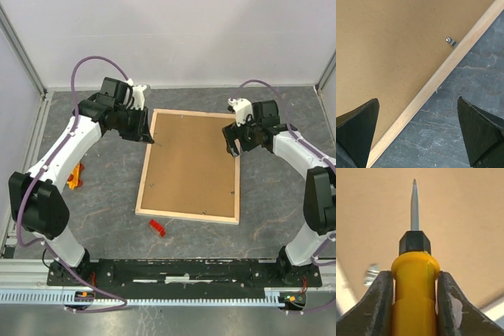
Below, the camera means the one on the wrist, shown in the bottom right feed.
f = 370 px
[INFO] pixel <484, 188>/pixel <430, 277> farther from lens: pixel <484, 188>
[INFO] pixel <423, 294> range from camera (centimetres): 12.9
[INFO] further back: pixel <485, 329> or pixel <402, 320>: pixel <402, 320>
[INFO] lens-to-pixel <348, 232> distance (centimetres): 31.0
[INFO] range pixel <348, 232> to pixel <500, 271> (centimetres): 16.8
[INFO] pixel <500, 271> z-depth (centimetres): 38.7
